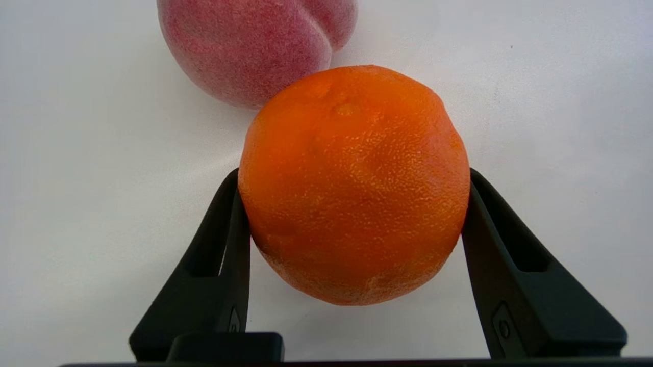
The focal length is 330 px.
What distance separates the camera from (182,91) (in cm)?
16.2

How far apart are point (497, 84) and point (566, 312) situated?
0.129 metres

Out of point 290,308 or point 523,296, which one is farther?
point 290,308

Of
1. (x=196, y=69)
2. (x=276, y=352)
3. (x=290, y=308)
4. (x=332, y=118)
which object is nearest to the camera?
(x=276, y=352)

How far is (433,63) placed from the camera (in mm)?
164

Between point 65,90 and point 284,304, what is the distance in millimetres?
151

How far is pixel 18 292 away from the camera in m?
0.157

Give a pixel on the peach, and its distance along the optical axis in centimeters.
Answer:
[250, 46], 10.2 centimeters

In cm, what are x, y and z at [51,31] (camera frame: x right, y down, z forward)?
(-13.9, -7.8, 16.2)

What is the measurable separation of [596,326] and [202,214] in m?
0.151

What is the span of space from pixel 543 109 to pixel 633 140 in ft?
0.158

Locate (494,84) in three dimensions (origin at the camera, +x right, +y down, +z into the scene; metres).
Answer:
(0.082, -0.052, 0.164)

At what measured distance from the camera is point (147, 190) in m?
0.160

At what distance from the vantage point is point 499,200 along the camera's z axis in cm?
9.9

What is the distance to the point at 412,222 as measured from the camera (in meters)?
0.081

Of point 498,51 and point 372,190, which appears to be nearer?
point 372,190

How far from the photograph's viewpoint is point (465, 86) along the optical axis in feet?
0.538

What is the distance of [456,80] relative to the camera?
6.46 inches
